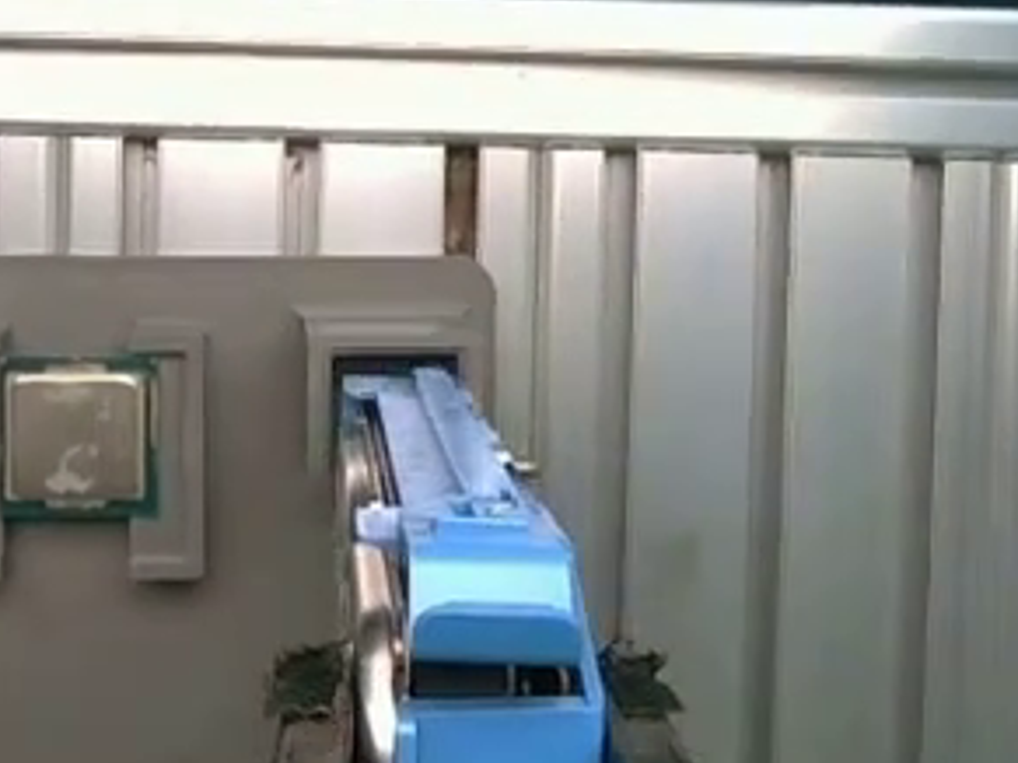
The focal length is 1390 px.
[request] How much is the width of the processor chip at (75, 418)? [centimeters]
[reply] 3.3 cm
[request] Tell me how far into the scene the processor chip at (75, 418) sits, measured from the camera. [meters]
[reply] 0.322 m
